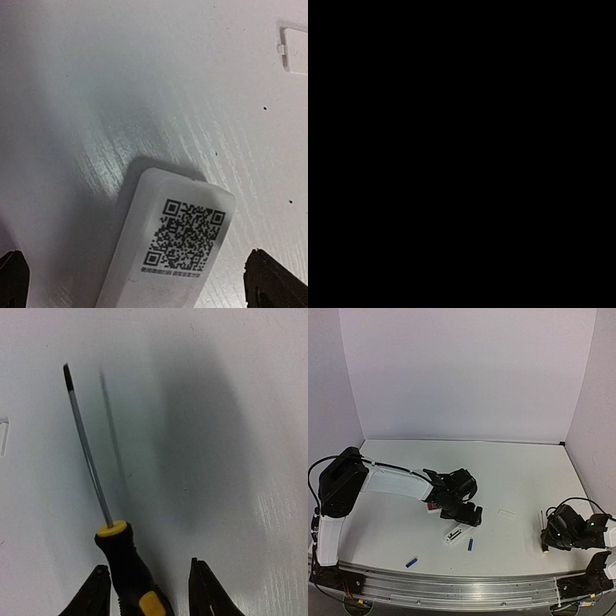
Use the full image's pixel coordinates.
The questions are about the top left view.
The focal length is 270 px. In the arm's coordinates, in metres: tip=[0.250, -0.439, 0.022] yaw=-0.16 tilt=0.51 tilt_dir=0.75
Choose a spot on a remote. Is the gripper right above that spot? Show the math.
Remote: at (159, 279)
Where the gripper would land: (135, 271)
Error right in the picture ≈ 0.007 m
Error up in the picture ≈ -0.001 m
Picture right, in the arm's axes = (cos(yaw), sin(yaw)) = (cos(-0.16), sin(-0.16)) = (0.987, -0.159)
Picture up, in the arm's axes = (-sin(yaw), cos(yaw)) = (0.159, 0.987)
Move = error right · picture right + error up · picture up = 0.007 · (0.987, -0.159) + (-0.001) · (0.159, 0.987) = (0.007, -0.002) m
Goal = tip + move = (0.250, -0.439) + (0.007, -0.002) = (0.257, -0.441) m
Length of the move = √(0.007² + (-0.002)²) = 0.007 m
Lined up (within 0.02 m)? 0.007 < 0.02, so yes
